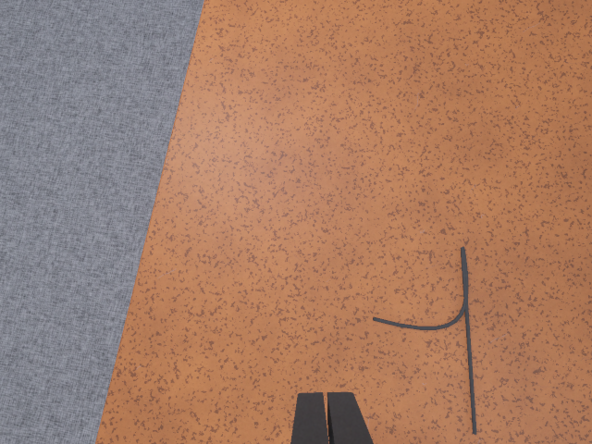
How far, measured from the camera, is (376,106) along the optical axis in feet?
1.115

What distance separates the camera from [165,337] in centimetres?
31.7

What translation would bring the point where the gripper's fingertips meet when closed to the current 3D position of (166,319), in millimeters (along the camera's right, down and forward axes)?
(-124, 44, 235)

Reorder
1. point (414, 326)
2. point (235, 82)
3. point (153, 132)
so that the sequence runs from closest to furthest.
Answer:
point (414, 326) < point (235, 82) < point (153, 132)

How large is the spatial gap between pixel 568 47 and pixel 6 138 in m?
1.719

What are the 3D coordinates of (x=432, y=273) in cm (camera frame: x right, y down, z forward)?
(12.2, 4.6, 31.6)

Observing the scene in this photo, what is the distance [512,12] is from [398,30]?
114 mm

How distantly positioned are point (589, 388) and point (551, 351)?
0.041 metres

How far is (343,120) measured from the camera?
1.113ft

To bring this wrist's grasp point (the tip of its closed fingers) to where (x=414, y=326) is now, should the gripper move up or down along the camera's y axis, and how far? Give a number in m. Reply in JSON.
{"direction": "down", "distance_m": 0.047}

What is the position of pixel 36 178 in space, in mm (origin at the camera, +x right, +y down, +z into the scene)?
(-977, -165, 1331)

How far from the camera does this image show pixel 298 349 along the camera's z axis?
0.311 metres

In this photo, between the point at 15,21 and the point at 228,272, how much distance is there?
1763 mm

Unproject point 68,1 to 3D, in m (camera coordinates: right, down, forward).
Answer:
(-0.920, -0.894, 1.432)

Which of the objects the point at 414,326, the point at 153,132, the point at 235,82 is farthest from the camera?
the point at 153,132

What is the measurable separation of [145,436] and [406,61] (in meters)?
0.419

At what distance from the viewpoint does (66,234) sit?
1295 millimetres

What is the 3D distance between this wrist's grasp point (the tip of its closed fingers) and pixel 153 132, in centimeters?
142.1

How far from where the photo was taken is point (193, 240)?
32.9 cm

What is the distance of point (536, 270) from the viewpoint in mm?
313

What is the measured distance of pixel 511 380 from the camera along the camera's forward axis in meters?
0.301

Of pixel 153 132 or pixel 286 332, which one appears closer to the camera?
pixel 286 332

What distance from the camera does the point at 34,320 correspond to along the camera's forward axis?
1.255 meters

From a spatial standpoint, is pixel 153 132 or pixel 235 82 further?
pixel 153 132

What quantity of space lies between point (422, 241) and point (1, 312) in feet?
5.029
